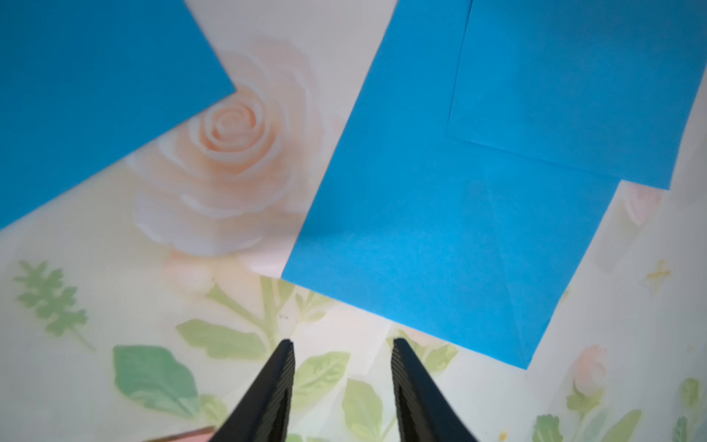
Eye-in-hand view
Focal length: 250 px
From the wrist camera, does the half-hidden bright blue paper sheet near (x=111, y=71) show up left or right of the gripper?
left
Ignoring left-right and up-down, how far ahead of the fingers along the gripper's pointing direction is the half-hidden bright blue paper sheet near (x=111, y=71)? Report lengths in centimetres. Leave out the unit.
6
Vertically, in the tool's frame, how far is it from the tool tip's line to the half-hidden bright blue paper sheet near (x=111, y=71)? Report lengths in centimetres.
9 up
